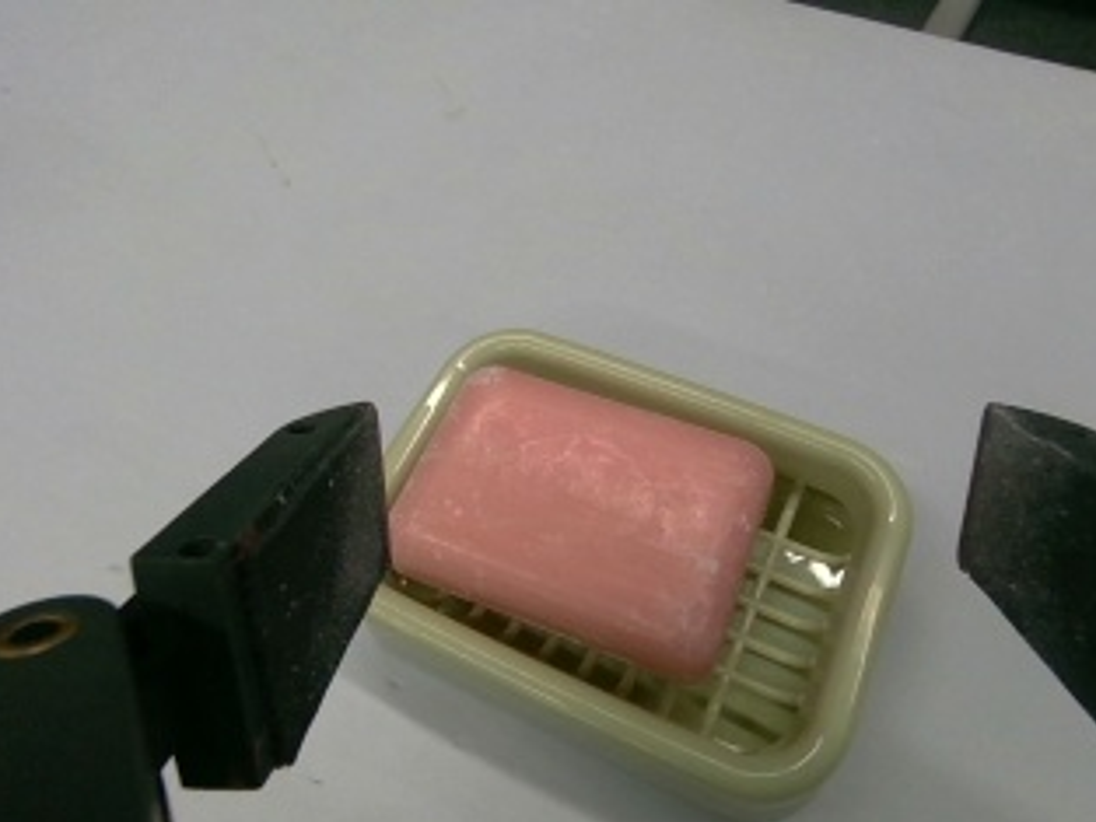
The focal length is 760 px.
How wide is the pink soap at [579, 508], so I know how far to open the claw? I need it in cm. 5.1 centimeters.
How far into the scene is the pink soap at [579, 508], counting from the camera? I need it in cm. 16.2 centimeters.
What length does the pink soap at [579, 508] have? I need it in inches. 2.9 inches.
